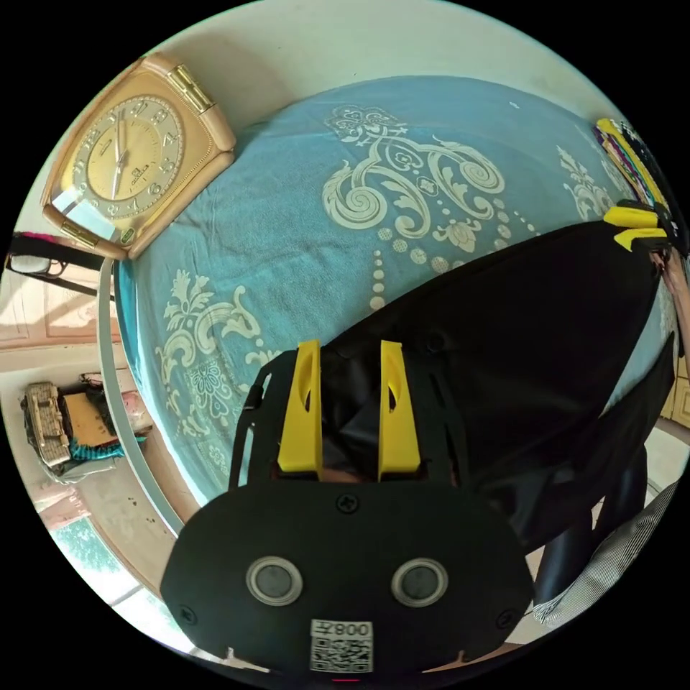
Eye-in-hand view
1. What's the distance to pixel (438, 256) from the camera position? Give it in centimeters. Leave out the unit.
29.3
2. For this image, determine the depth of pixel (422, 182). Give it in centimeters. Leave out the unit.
28.1
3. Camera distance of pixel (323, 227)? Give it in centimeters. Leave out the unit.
32.4
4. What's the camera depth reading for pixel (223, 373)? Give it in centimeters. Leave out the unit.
38.3
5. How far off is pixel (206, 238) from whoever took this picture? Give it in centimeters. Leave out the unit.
36.9
